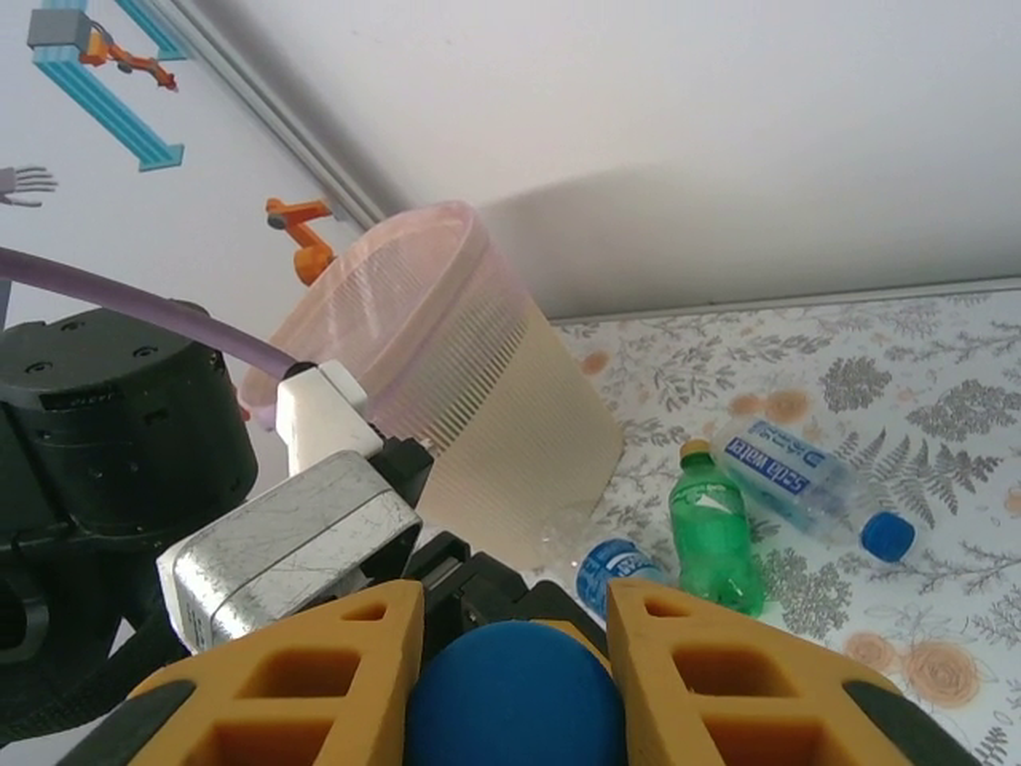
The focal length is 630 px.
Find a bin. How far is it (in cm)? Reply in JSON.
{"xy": [479, 383], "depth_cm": 51.8}
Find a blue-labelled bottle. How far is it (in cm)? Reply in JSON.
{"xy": [798, 479], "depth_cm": 47.1}
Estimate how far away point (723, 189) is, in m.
0.65
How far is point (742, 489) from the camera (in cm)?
53.3
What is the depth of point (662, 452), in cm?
64.1
